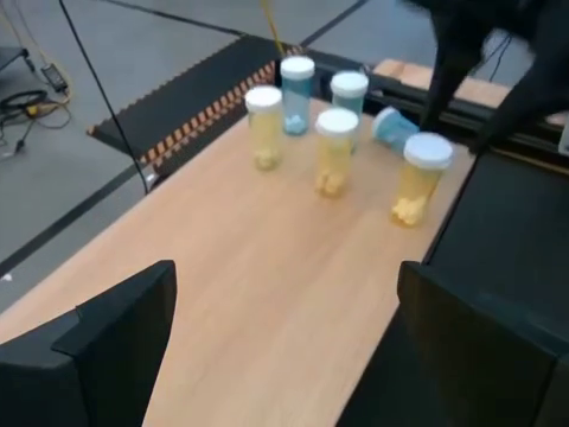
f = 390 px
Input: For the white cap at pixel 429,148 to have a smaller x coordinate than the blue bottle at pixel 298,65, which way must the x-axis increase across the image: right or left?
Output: left
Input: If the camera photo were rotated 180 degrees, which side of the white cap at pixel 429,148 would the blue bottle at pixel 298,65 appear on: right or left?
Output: right
